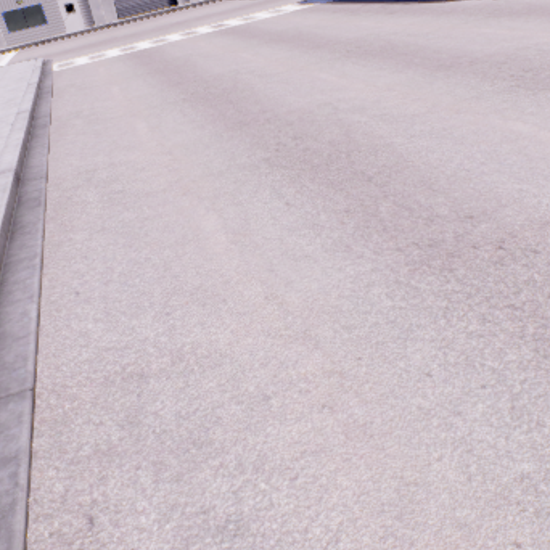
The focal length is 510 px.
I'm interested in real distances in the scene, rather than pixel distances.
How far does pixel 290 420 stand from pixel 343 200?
2.86 meters

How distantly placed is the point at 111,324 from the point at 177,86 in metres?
9.60

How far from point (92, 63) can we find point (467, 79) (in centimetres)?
1612

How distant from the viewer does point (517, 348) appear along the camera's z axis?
3223mm

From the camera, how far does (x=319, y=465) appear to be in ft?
8.81

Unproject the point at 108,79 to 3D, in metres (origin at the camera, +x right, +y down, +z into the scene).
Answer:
(-5.14, -6.00, 15.04)

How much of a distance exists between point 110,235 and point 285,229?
76.4 inches

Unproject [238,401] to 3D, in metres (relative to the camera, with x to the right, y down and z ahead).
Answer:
(-0.23, 0.75, 3.12)

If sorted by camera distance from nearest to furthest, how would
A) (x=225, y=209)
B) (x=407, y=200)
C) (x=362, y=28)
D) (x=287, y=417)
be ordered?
(x=287, y=417) → (x=407, y=200) → (x=225, y=209) → (x=362, y=28)

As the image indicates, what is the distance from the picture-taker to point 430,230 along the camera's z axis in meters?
4.51

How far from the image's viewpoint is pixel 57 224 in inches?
232

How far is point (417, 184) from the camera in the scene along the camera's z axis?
17.5ft

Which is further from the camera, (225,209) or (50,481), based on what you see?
(225,209)

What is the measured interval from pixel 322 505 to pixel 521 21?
11983 millimetres

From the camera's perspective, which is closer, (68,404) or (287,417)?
(287,417)

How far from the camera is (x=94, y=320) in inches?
159

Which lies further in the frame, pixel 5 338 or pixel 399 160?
pixel 399 160

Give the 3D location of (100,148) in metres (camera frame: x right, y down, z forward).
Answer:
(-3.02, -2.17, 8.46)

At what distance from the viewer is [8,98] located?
13615 mm

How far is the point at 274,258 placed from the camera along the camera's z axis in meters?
4.49

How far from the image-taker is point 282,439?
2845mm

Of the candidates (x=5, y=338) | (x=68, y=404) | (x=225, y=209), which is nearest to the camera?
(x=68, y=404)

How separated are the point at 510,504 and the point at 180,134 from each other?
7.31 metres
